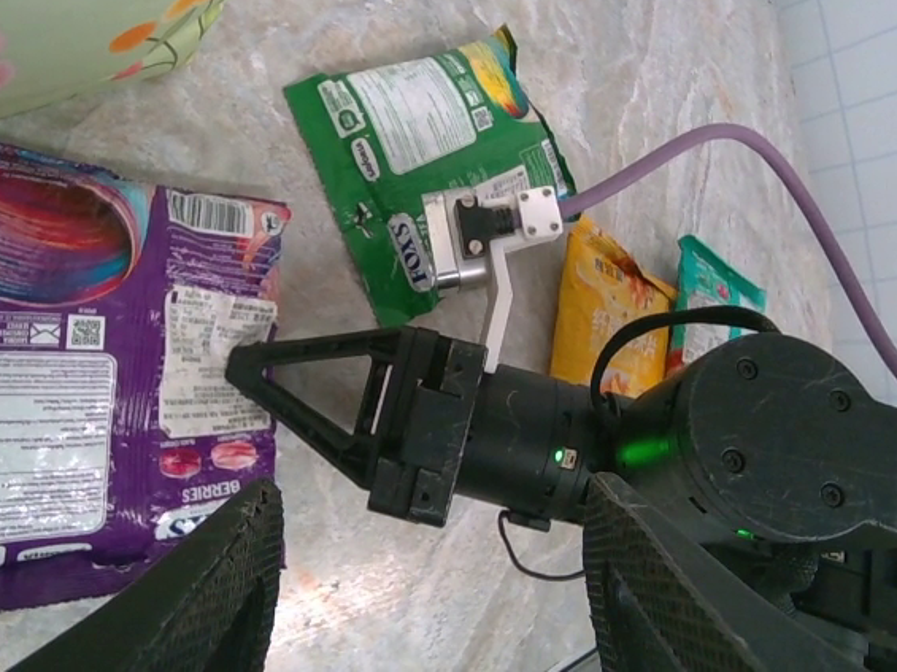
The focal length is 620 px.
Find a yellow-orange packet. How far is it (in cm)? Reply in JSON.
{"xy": [605, 289], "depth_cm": 41.1}
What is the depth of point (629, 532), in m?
0.074
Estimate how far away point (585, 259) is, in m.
0.404
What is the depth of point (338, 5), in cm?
34.1
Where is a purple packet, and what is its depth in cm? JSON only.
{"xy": [86, 432], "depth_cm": 21.6}
